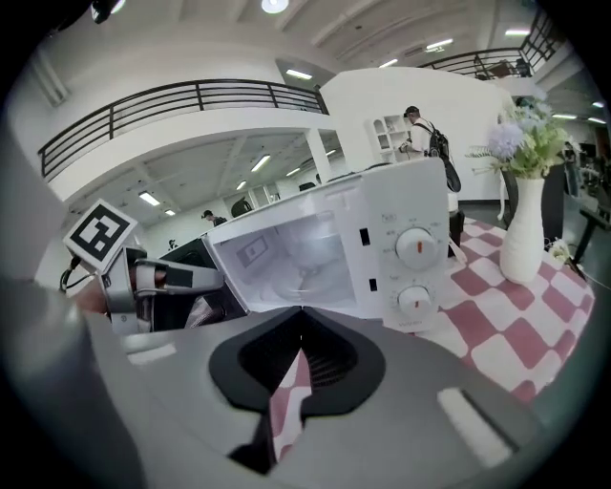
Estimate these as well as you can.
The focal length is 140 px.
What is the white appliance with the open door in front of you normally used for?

Heating food

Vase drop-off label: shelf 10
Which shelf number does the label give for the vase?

The label says the vase goes on shelf 10.

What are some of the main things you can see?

Microwave, vase of flowers, tablecloth, gripper, people, railing

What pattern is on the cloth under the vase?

It has a pink and white checkered pattern.

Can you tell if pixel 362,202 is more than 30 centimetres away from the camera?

No

